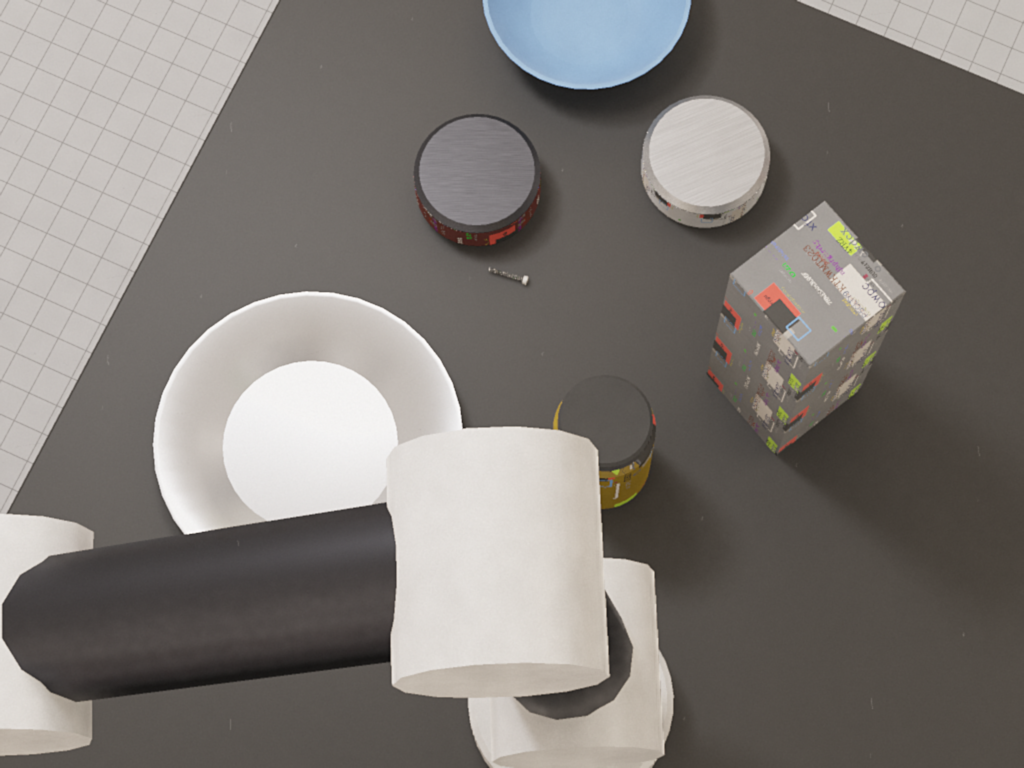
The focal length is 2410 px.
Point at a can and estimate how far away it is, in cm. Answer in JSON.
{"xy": [477, 179], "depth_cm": 160.2}
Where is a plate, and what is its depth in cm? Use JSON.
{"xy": [294, 411], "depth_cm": 159.1}
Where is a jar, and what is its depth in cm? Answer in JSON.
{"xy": [612, 432], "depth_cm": 147.5}
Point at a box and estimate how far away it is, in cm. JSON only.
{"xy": [801, 327], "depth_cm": 138.9}
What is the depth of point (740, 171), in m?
1.601
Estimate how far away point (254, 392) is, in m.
1.595
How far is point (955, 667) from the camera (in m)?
1.543
